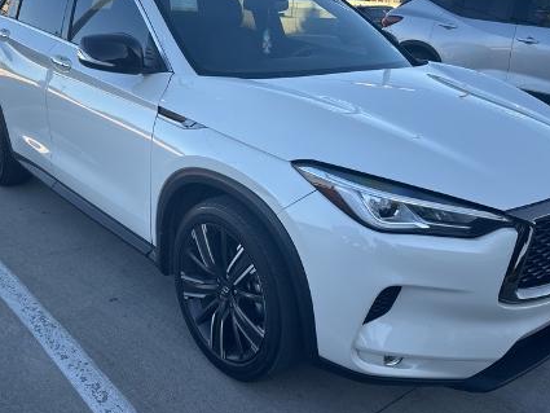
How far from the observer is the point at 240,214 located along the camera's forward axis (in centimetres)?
241

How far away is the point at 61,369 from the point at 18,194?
2583 mm

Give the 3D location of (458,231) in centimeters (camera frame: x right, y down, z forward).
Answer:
(61, 8, 201)

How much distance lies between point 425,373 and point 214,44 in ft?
5.95

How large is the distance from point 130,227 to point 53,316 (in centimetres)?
63

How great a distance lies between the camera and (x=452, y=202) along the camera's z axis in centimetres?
202

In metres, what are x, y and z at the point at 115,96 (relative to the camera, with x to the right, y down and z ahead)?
(-0.84, -0.58, 3.06)

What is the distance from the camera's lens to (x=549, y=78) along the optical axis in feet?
23.8

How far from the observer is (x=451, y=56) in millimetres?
7935

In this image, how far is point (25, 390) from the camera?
2.57 meters

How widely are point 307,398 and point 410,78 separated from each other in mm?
1678

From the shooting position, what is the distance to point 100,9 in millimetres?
3386

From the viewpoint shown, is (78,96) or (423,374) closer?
(423,374)

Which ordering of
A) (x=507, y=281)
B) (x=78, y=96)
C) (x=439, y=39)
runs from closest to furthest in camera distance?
(x=507, y=281), (x=78, y=96), (x=439, y=39)

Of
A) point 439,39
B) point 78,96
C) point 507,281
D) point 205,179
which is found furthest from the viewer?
point 439,39

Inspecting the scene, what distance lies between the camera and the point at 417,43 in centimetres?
826

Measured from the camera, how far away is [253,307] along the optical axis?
2.53m

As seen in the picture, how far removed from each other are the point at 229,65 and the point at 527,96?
1636 mm

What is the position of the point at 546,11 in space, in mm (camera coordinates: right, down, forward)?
(3352, -2418, 7415)

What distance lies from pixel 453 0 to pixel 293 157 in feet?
22.9

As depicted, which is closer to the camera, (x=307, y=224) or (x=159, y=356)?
(x=307, y=224)

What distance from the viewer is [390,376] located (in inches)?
84.6

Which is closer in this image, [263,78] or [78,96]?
[263,78]
